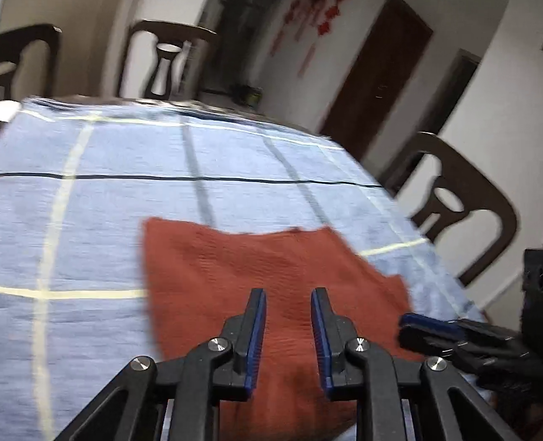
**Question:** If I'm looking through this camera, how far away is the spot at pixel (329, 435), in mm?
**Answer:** I'd estimate 137 mm.

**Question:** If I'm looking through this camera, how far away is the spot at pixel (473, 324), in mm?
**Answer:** I'd estimate 162 mm.

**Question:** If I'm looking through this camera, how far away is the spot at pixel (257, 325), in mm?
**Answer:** I'd estimate 94 mm.

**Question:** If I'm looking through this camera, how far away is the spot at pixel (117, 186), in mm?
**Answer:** I'd estimate 259 mm.

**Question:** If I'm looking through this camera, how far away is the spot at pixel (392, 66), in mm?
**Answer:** I'd estimate 2240 mm.

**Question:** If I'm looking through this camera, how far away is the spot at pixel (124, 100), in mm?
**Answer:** I'd estimate 442 mm.

